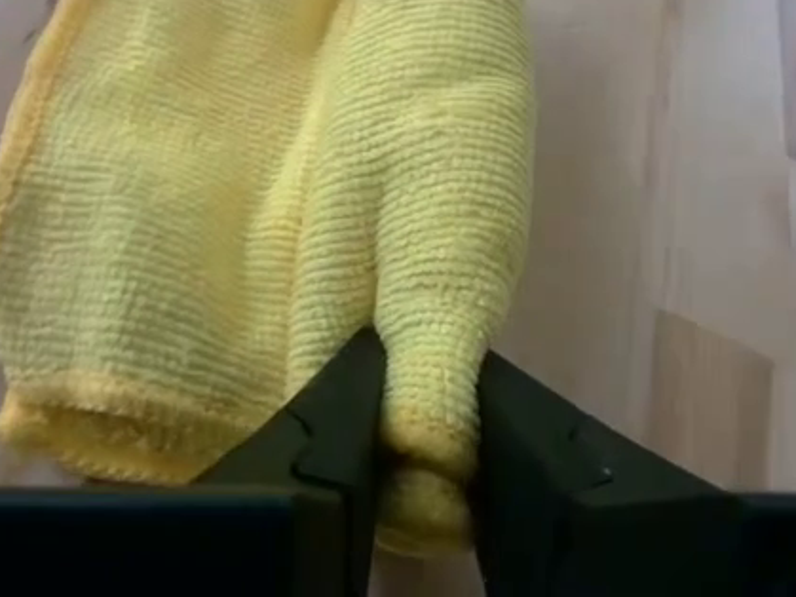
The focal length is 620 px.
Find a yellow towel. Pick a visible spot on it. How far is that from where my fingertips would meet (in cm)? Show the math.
Where the fingertips would meet: pixel (425, 368), depth ≈ 11.0 cm
Yellow towel: pixel (255, 194), depth ≈ 12.3 cm
Forward = object depth - fingertip depth = 12.3 - 11.0 = 1.3 cm
Right of the fingertips ≈ -3.3 cm
Down from the fingertips ≈ -3.2 cm
Total distance = sqrt(forward^2 + right^2 + down^2) = sqrt(1.3^2 + (-3.3)^2 + (-3.2)^2) = 4.8 cm
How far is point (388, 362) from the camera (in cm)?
9.2
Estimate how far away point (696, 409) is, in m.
0.141
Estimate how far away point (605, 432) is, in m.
0.071
